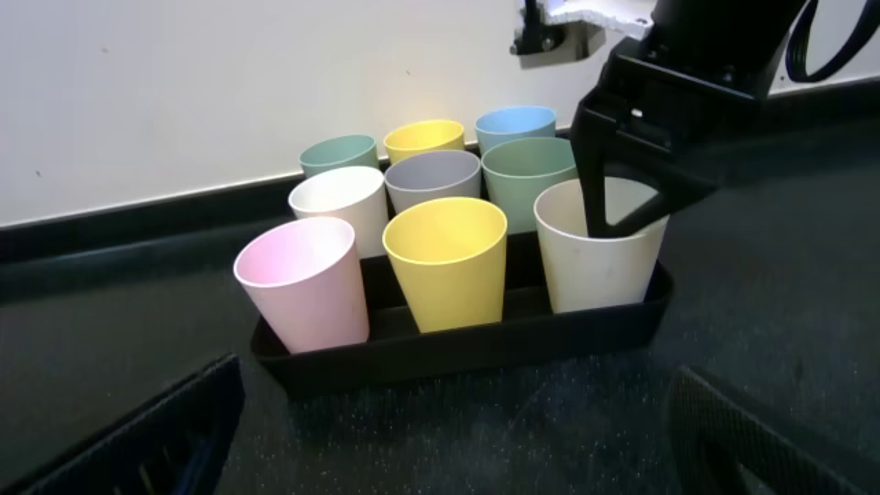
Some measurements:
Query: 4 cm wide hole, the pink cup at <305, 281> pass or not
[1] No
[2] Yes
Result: 1
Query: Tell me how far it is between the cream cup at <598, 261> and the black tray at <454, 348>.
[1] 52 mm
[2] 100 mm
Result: 2
